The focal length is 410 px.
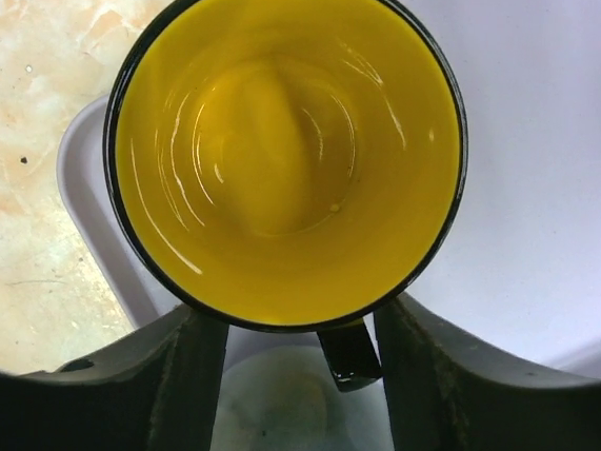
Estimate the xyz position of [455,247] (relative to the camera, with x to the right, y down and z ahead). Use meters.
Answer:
(0.076, 0.011, 0.201)

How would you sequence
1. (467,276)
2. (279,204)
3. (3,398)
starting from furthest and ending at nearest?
(467,276)
(279,204)
(3,398)

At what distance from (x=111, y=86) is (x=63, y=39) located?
0.025 meters

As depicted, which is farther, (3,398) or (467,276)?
(467,276)

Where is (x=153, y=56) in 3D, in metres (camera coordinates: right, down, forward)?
(-0.033, -0.038, 0.092)

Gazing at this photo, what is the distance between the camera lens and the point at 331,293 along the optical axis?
116 millimetres

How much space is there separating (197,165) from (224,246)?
0.030 meters

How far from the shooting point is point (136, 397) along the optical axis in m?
0.067

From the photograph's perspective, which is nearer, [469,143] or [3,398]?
[3,398]

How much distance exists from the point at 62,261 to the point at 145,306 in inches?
1.63

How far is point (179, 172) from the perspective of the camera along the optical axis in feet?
0.435

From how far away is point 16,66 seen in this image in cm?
16.5

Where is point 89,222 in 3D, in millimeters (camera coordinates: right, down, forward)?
(-93, -1, 180)

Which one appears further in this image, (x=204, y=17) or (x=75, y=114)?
(x=75, y=114)

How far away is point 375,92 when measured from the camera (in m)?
0.125

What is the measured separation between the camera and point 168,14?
0.291 ft

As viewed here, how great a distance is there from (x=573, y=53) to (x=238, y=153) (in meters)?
0.161

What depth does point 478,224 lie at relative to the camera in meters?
0.200

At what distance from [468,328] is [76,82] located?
21.6 cm

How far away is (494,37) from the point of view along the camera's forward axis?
18.3 centimetres

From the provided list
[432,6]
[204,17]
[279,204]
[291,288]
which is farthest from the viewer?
[432,6]

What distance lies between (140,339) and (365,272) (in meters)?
0.063

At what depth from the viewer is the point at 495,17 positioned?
181mm
